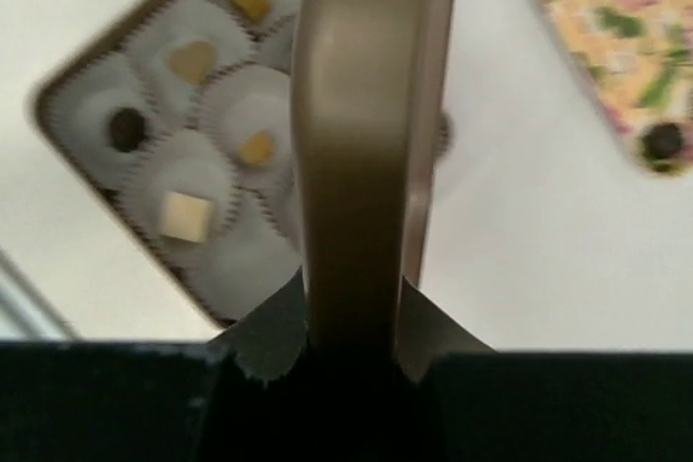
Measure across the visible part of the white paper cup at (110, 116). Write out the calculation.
Actual size ≈ 6.3 cm
Opposite edges: (68, 154), (145, 85)
Size in the image = √((145 - 68)² + (154 - 85)²) = 103 px
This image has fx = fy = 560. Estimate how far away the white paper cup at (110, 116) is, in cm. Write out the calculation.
Depth = focal length × actual size / size in the image = 560 × 6.3 / 103 = 34.3 cm
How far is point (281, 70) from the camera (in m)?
0.346
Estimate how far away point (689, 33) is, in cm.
40.1
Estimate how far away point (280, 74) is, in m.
0.346
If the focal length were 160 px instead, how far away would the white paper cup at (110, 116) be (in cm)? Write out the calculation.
Depth = focal length × actual size / size in the image = 160 × 6.3 / 103 = 9.8 cm
